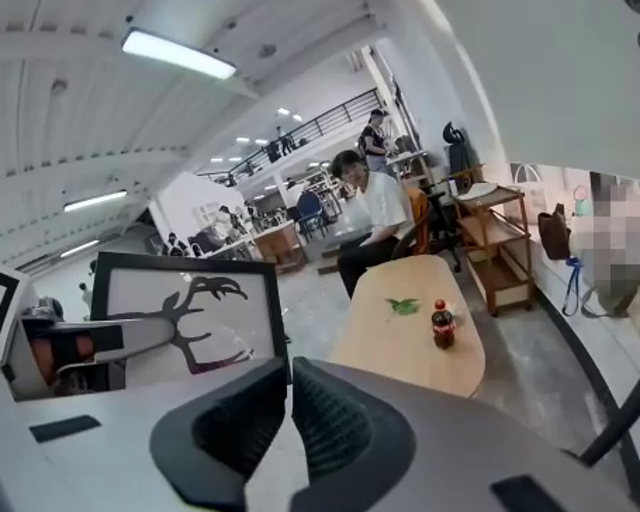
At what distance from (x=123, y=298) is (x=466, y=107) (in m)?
2.155

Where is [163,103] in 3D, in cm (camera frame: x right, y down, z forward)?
(-192.5, -199.0, 194.0)

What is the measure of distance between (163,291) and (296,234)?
332.7cm

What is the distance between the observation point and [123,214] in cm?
375.3

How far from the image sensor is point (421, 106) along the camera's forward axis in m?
2.494

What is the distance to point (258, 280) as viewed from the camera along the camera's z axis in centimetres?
24.1

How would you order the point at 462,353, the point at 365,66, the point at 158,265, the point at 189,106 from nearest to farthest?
the point at 158,265 < the point at 462,353 < the point at 189,106 < the point at 365,66

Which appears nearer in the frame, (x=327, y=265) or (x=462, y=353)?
(x=462, y=353)

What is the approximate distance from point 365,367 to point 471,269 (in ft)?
4.724

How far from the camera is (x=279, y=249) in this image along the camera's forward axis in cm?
335.2

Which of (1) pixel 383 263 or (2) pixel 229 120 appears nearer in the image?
(1) pixel 383 263

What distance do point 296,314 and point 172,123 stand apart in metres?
3.270

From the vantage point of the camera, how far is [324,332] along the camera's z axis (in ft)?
5.580

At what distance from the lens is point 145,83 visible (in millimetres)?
1470

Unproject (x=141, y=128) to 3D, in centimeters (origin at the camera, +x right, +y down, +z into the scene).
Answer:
(-244.0, -182.7, 210.4)

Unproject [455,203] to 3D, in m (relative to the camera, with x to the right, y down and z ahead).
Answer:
(1.085, -0.414, 1.580)

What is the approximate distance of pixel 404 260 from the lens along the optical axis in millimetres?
1303

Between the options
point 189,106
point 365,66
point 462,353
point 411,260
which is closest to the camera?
point 462,353

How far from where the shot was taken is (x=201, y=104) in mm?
2429

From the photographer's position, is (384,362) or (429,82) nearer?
(384,362)

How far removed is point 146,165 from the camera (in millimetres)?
3068

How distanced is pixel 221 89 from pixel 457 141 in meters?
2.966

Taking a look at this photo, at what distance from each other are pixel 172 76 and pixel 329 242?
3110 mm
